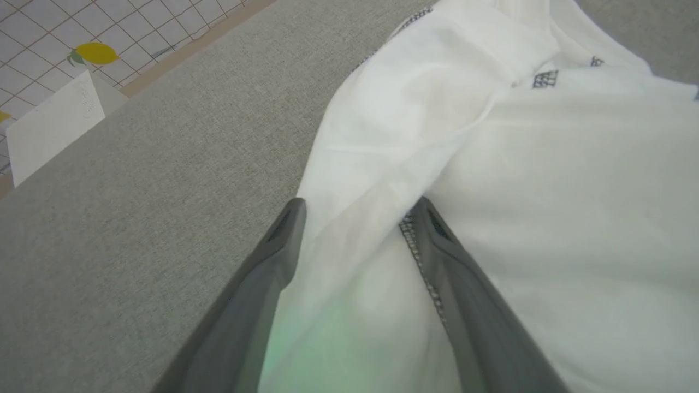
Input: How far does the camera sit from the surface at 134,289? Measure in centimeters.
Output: Looks like 14 centimeters.
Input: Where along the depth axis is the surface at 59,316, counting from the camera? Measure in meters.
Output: 0.15 meters from the camera.
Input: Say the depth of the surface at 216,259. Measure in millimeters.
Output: Somewhere near 144 millimeters.
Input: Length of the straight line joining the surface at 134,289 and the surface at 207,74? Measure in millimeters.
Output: I get 151 millimeters.
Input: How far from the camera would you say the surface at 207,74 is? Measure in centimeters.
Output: Close to 20 centimeters.
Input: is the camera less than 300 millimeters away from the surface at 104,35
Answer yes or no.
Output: no
